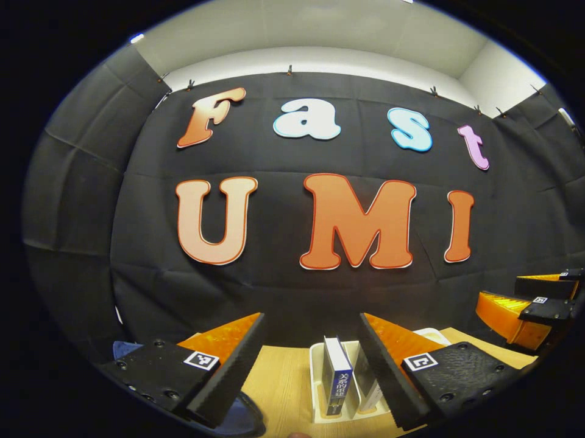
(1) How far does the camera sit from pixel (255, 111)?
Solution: 64.2 cm.
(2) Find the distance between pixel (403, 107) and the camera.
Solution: 59.8 cm.
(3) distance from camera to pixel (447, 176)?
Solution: 55.6 cm.
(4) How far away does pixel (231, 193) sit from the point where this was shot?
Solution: 60.2 cm.
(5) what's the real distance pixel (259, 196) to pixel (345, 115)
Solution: 46.5 cm.
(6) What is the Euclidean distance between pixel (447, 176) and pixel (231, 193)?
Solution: 78.9 cm.
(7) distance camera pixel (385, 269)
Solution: 55.9 cm.
